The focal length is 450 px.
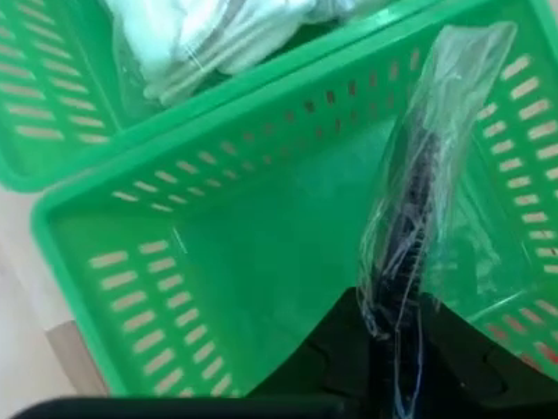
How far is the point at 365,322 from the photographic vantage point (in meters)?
0.08

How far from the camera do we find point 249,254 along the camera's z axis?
0.18m

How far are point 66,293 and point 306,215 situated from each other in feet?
0.28

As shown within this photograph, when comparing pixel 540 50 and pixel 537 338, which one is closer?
pixel 540 50

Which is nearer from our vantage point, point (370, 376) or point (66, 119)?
point (370, 376)

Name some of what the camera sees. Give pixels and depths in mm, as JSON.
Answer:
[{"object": "empty green basket", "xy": [248, 226], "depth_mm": 180}]

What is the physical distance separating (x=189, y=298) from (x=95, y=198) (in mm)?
57

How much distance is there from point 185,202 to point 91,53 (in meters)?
0.07

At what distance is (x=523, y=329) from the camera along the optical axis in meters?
0.15

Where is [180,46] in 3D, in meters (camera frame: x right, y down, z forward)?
(-0.029, -0.049, 0.144)

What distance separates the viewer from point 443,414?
6.7 centimetres

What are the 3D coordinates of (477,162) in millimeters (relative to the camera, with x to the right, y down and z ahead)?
(77, -19, 168)

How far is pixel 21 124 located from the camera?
144 mm

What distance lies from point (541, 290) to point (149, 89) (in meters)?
0.16

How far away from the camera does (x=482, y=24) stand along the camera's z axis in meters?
0.12

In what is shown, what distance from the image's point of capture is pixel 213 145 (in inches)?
5.36

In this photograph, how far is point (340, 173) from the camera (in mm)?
176

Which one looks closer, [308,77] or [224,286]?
[308,77]
